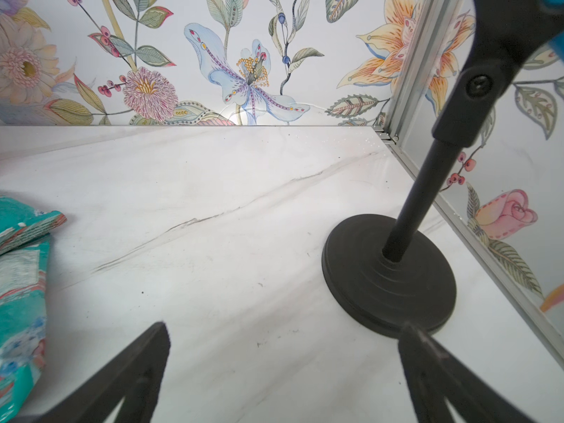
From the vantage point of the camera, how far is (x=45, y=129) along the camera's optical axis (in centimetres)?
37.4

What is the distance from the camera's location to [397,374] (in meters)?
0.170

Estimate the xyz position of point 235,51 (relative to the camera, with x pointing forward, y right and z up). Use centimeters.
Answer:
(39.2, -7.9, 25.6)

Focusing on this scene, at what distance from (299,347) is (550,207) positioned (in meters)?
0.290

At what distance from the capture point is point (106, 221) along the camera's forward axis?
0.251 metres

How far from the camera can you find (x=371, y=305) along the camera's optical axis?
0.186 meters

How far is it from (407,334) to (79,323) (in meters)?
0.222

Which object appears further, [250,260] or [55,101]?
[55,101]

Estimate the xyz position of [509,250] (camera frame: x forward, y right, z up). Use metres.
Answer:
(0.283, 0.271, -0.043)

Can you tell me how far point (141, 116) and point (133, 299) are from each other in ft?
1.192

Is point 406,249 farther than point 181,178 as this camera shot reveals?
No

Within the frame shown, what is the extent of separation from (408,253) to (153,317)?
21.9cm

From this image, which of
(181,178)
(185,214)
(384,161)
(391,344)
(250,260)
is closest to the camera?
(391,344)

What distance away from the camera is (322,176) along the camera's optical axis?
32.4 cm

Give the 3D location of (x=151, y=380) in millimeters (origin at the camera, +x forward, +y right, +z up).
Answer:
(87, -46, -56)

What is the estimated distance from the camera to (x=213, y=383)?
0.161 meters

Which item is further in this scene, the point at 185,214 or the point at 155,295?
the point at 185,214

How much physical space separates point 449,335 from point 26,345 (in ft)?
0.924

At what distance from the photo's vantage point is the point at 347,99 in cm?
45.7

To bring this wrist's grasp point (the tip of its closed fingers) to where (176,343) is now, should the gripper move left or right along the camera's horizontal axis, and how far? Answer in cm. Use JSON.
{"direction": "left", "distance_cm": 7.6}

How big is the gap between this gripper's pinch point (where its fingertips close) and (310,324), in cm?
10.3

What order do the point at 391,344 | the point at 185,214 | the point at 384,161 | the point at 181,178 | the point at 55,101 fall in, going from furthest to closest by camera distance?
the point at 55,101, the point at 384,161, the point at 181,178, the point at 185,214, the point at 391,344

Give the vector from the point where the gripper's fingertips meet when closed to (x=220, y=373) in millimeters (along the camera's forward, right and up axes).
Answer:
(69, -41, -56)

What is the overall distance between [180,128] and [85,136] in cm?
14.0

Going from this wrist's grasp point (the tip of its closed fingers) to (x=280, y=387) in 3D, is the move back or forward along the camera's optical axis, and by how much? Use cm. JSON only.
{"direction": "forward", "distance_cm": 6.5}

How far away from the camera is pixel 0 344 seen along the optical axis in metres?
0.131

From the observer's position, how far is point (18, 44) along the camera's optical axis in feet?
1.165
